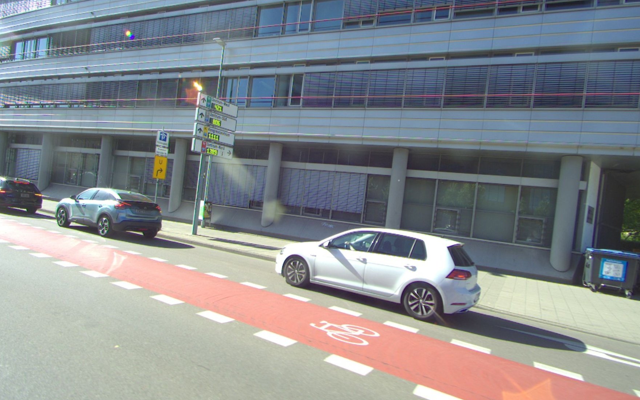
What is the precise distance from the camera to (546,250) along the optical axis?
13.2 metres

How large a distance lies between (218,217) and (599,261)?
15588 millimetres

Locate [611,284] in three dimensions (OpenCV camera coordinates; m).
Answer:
(8.84, 2.47, 10.95)

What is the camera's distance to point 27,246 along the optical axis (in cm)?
816

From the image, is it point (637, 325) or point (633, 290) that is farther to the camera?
point (633, 290)

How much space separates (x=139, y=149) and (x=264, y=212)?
1011 centimetres

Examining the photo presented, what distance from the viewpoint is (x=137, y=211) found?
11.2 m

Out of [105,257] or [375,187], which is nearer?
[105,257]

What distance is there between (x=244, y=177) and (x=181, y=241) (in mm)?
6417

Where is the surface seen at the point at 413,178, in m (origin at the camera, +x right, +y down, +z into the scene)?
(3.96, -0.85, 15.41)

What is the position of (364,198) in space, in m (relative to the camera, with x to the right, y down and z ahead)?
(1.97, -0.07, 16.05)

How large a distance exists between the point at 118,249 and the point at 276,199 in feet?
29.2

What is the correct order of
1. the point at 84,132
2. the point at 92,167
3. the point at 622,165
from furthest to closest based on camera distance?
the point at 92,167, the point at 84,132, the point at 622,165

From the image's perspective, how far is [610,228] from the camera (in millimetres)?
15356

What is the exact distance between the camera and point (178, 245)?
11.9 metres

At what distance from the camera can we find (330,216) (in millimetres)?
16553

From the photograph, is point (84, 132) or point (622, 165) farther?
point (84, 132)

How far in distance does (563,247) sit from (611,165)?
414 centimetres

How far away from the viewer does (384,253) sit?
658cm

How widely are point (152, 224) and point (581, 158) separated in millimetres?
14703

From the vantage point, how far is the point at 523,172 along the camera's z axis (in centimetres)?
1386

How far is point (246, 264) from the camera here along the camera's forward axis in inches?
379

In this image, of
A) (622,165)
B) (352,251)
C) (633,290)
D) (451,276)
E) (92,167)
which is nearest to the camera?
(451,276)
